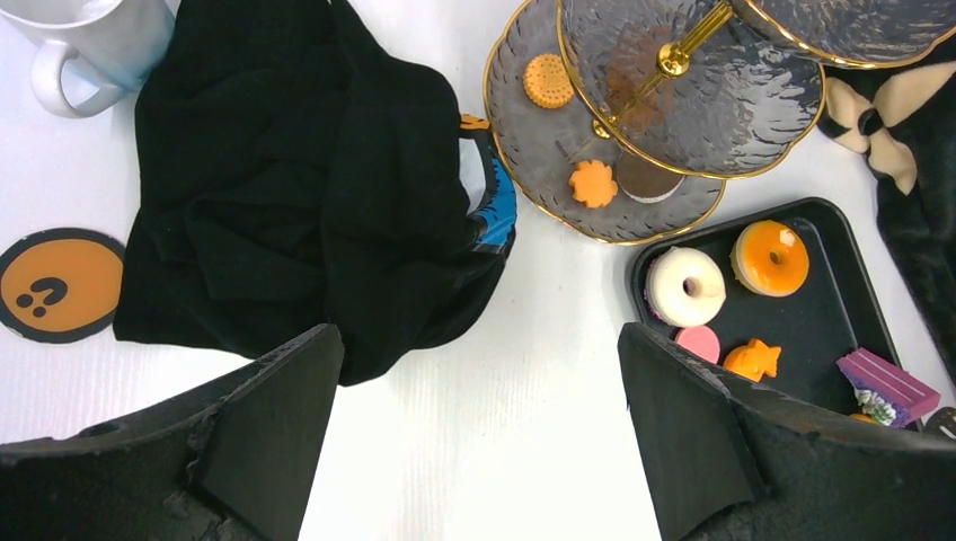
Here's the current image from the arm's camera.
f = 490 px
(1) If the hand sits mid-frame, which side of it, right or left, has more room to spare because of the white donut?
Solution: left
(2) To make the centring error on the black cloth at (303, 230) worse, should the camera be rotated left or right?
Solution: right
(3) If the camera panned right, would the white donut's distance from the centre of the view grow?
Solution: no
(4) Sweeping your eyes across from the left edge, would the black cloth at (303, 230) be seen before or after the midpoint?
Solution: before
